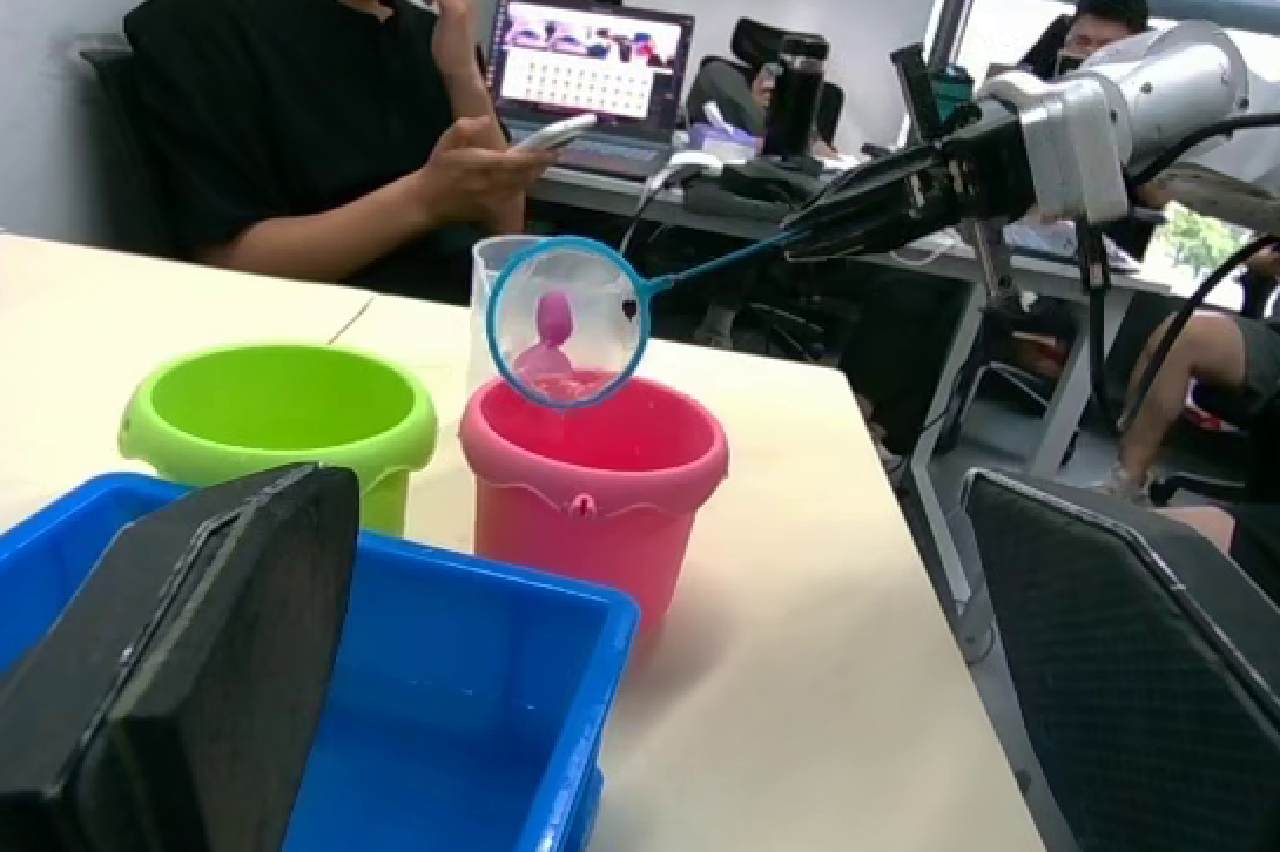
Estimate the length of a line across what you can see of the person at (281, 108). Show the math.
Physical size ≈ 37.7 cm
Endpoints: (144, 133), (481, 73)
Size in the image = √((481 - 144)² + (133 - 73)²) = 342 px
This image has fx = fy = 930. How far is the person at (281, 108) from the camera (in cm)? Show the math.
Depth = focal length · physical size / size in the image = 930 · 37.7 / 342 = 102.5 cm
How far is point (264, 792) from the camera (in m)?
0.07
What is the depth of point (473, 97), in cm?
110.2
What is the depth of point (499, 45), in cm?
151.3
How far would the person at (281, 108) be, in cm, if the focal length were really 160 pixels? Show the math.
Depth = focal length · physical size / size in the image = 160 · 37.7 / 342 = 17.6 cm
